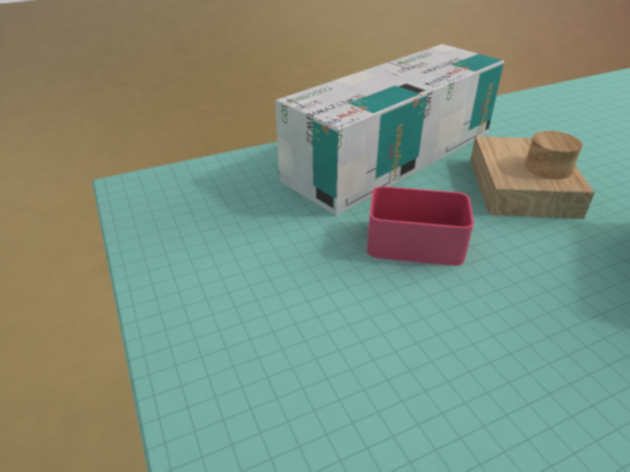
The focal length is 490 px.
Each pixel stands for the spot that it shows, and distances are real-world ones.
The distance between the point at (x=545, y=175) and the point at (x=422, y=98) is 11.0 cm.
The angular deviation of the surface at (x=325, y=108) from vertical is 90 degrees.
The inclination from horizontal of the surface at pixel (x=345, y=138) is 90 degrees.
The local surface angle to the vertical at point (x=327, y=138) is 0 degrees.
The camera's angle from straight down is 52 degrees.
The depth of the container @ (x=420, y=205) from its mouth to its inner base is 3.0 cm.
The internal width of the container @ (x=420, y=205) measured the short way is 4.0 cm.
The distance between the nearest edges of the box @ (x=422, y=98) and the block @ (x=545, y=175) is 1.9 cm.
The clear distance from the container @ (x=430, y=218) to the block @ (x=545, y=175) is 3.5 cm.
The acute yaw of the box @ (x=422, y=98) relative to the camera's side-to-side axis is 42 degrees.
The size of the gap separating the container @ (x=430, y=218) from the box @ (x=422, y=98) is 2.5 cm.
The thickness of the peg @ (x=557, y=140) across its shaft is 3.5 cm.
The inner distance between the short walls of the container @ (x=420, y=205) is 6.4 cm.
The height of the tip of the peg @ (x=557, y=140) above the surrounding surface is 2.3 cm.
